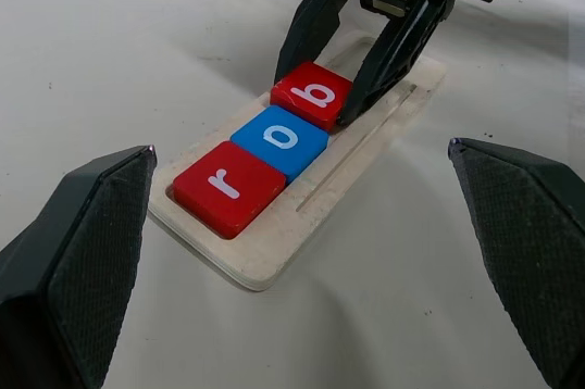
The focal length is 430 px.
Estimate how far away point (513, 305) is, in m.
0.079
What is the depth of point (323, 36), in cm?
21.3
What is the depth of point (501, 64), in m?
0.254
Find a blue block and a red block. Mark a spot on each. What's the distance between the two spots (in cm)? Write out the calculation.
Blue block: at (277, 136), depth ≈ 17.6 cm
Red block: at (226, 188), depth ≈ 15.5 cm
Gap across the image ≈ 2.6 cm
Depth gap = 17.6 − 15.5 = 2.1 cm
Distance = √(gap across the image² + depth gap²) = √(2.6² + 2.1²) = 3.3 cm
